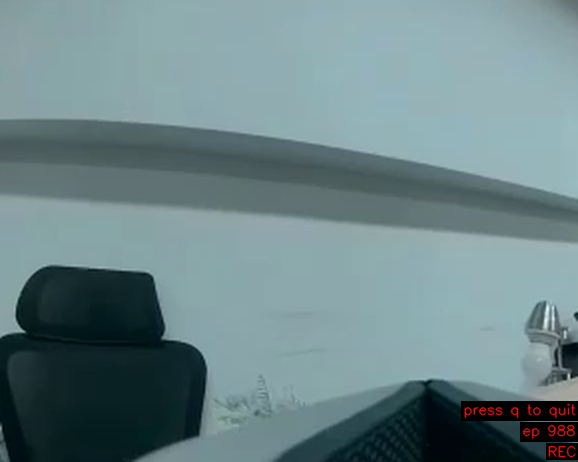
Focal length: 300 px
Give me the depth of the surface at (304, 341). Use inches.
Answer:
about 31.3 inches
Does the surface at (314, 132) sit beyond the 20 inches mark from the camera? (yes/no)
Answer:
yes
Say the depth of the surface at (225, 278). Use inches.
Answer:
about 31.9 inches
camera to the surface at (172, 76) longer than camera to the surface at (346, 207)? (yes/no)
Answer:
no
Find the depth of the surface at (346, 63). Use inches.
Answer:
about 30.4 inches
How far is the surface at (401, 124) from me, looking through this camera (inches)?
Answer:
about 29.7 inches
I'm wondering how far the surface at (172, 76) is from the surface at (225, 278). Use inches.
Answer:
about 20.0 inches
